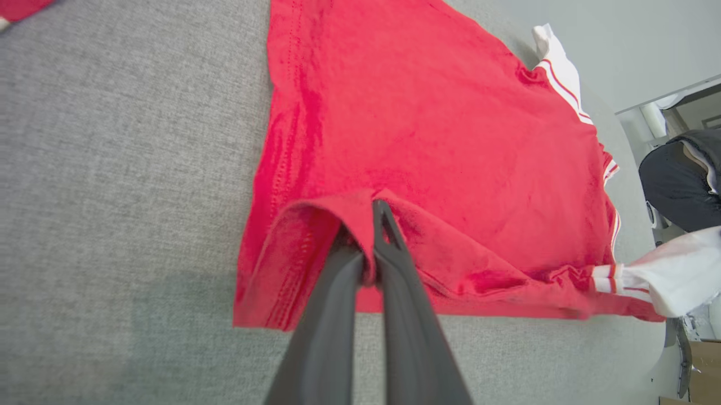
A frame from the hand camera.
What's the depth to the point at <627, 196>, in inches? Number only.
16
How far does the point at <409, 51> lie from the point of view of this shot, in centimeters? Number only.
20
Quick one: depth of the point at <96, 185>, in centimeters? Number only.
10
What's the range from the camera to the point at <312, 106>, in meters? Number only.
0.15
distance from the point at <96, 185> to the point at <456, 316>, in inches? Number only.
8
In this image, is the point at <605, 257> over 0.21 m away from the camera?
Yes
